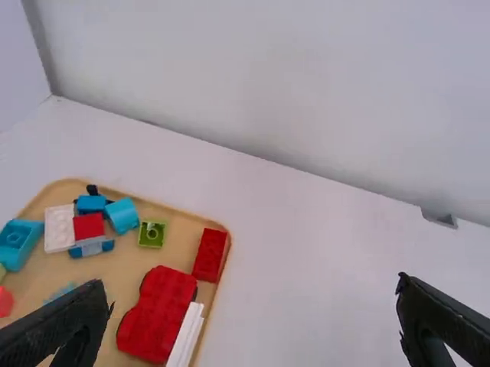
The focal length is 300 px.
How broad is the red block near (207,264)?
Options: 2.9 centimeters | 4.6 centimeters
2.9 centimeters
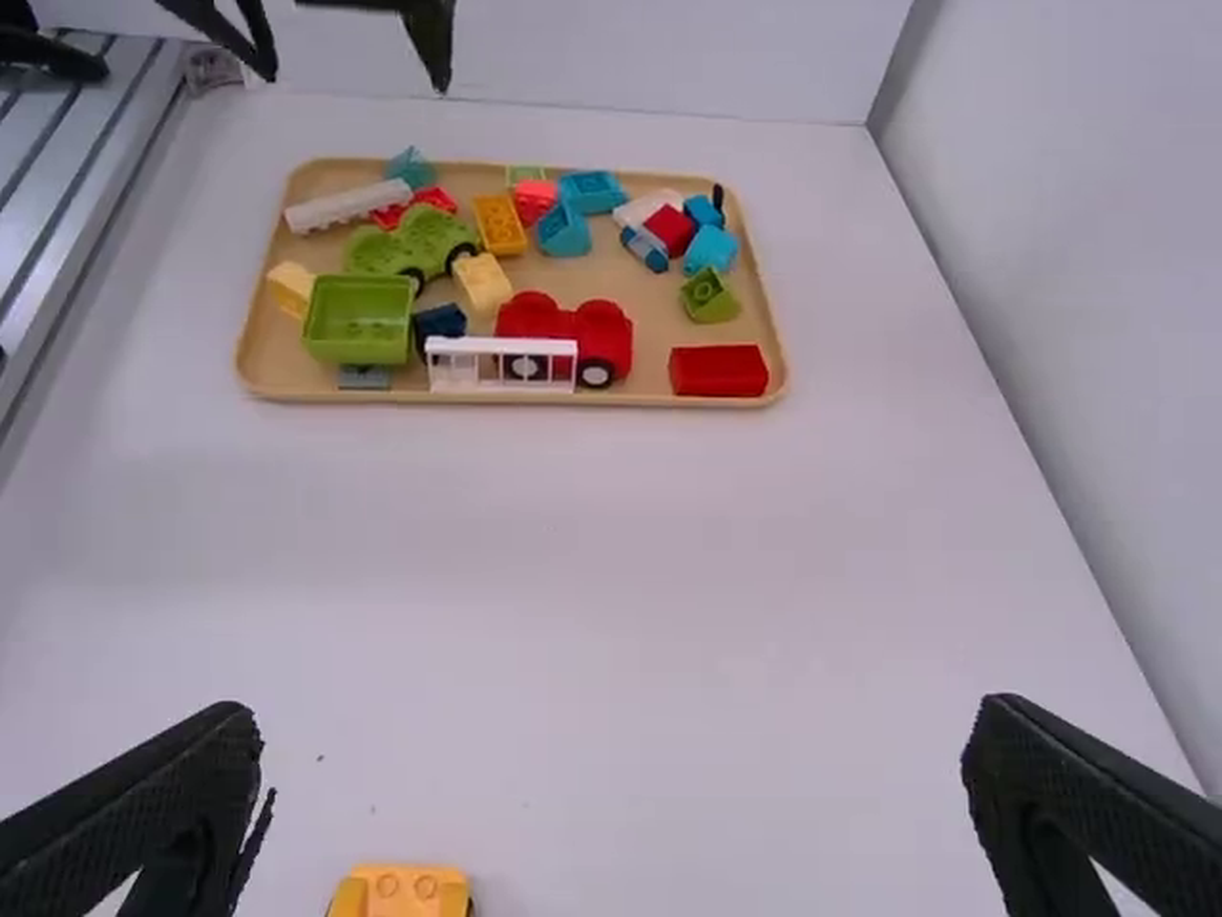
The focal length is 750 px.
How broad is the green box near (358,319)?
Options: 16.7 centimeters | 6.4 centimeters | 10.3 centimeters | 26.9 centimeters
6.4 centimeters
